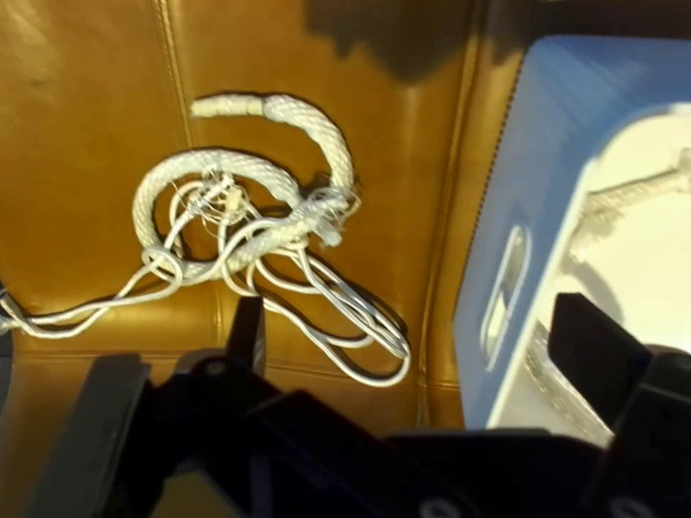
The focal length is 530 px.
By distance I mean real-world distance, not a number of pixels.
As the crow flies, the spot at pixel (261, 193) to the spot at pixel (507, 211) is 7.8 in.
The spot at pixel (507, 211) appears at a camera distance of 13.7 in.
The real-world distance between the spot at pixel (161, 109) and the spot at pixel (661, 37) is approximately 14.0 in.
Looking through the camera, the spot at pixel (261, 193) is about 17.3 in away.
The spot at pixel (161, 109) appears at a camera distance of 16.0 in.
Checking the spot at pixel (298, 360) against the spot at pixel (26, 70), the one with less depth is the spot at pixel (26, 70).
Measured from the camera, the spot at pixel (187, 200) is 17.8 in away.
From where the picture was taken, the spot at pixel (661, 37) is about 14.2 in away.
